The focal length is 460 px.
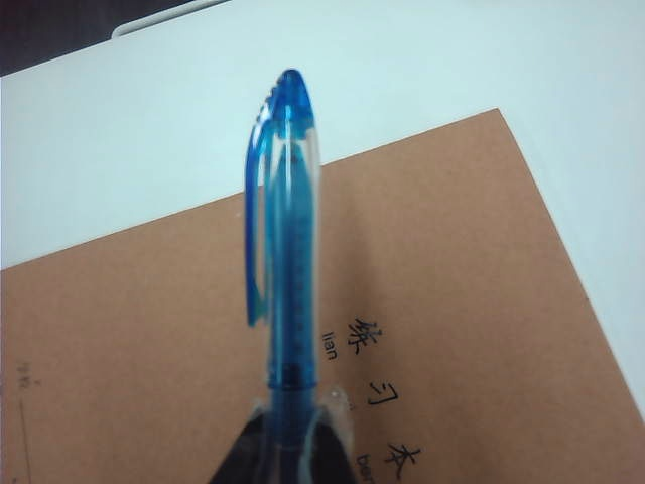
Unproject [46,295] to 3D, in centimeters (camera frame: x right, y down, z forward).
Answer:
(-11.8, 2.3, 19.3)

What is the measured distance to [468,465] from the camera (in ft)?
0.516

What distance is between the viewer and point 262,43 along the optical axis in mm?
218

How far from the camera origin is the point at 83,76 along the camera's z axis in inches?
8.83

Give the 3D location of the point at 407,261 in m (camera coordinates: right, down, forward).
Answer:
(0.031, 0.008, 0.180)

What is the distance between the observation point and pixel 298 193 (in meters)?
0.099

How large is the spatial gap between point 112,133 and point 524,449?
0.701 feet

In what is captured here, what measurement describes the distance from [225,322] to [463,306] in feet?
0.302

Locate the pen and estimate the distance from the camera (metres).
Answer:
[287,252], 0.097 metres

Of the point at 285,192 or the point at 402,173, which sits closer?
the point at 285,192

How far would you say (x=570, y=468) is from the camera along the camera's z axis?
0.153 metres

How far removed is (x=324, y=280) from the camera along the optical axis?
0.594 feet

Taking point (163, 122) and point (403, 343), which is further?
point (163, 122)

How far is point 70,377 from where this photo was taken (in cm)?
18.2

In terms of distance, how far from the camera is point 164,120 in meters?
0.212

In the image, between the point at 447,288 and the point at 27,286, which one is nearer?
the point at 447,288

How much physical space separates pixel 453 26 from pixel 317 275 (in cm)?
12.9
